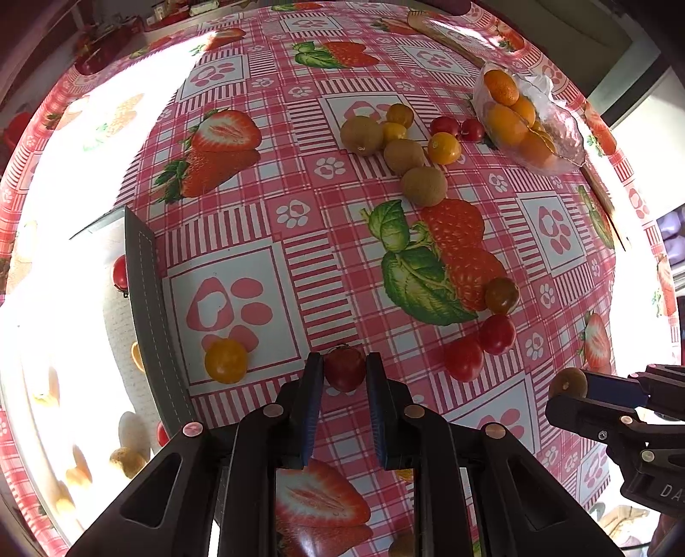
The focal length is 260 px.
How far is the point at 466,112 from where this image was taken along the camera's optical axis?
7.39 inches

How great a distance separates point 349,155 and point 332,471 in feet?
0.617

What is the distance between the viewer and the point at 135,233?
105mm

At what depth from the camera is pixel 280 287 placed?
0.134m

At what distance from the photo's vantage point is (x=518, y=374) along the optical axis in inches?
5.40

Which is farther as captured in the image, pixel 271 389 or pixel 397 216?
pixel 397 216

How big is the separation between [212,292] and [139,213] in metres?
0.088

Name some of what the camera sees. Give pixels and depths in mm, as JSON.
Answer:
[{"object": "red cherry tomato", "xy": [345, 369], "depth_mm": 116}, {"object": "dark-rimmed tray", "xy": [148, 300], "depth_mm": 105}, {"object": "yellow tomato", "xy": [226, 361], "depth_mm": 107}]

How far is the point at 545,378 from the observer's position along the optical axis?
138 mm

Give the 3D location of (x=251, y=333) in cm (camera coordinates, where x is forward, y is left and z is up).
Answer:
(12.7, 4.8, -2.1)

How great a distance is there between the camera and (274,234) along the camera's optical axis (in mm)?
140

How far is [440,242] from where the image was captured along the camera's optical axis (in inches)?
5.89

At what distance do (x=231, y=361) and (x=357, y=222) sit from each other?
99mm

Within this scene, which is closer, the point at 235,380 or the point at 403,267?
the point at 235,380

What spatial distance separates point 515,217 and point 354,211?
0.404 feet

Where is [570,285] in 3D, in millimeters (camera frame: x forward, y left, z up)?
(158, -184, 6)

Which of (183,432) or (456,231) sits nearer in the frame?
(183,432)

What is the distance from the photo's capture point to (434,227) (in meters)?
0.152
